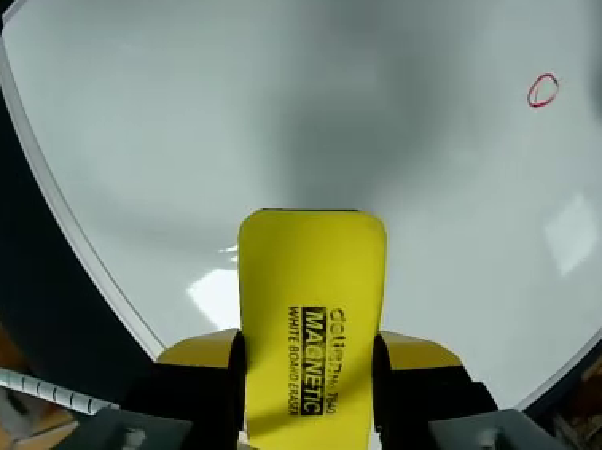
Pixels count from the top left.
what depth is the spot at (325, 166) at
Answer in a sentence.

The depth is 19.9 centimetres.

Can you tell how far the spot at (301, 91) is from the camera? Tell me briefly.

Around 18.9 centimetres.

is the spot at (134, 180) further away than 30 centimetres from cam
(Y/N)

N.

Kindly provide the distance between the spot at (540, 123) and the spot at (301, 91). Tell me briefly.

Around 17.8 centimetres, point to point.

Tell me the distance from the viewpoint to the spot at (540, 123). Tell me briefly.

Somewhere near 19.4 centimetres.

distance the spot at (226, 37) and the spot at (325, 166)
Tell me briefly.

Around 10.2 centimetres.

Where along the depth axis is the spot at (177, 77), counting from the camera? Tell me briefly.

18.5 centimetres from the camera.

